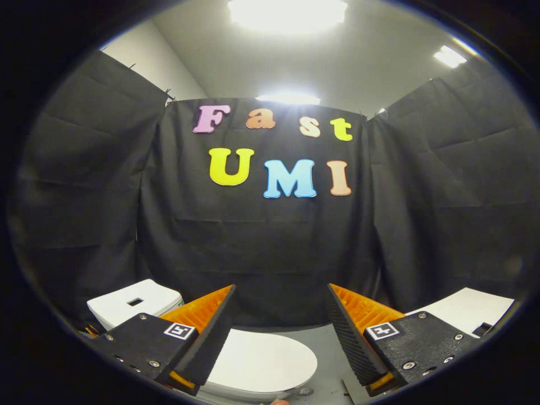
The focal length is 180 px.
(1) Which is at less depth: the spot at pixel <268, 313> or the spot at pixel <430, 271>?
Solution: the spot at pixel <430, 271>
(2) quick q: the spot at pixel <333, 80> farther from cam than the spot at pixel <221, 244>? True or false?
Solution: true
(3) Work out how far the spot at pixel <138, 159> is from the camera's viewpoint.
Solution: about 1060 mm
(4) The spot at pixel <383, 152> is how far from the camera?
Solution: about 1140 mm
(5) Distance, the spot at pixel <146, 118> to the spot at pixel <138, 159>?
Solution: about 409 mm
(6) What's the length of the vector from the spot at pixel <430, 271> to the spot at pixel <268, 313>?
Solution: about 1064 mm
